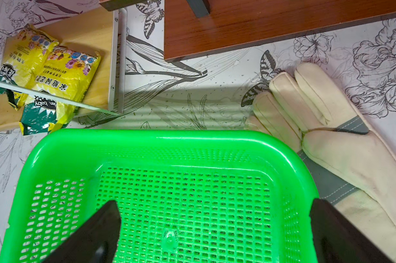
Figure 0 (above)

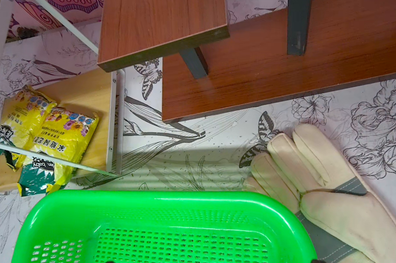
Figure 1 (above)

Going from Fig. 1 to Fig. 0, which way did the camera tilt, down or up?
Down
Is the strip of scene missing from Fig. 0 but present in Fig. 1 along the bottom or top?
Top
